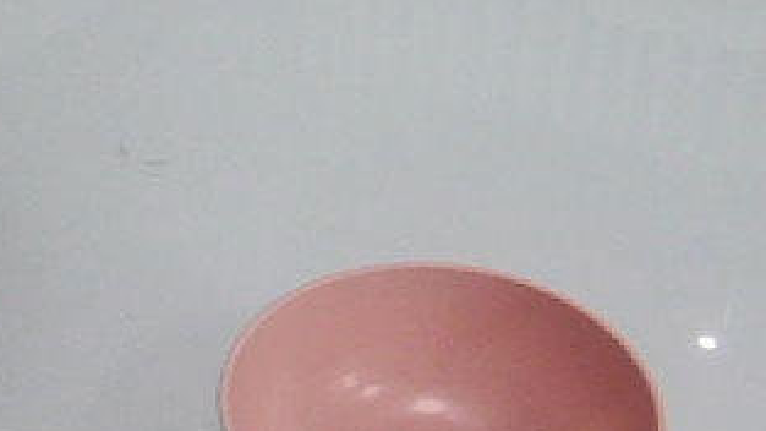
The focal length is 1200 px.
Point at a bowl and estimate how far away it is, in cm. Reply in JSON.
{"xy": [417, 366], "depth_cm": 42.6}
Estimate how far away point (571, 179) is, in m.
0.598
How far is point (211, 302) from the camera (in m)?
0.493
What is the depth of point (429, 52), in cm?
70.8
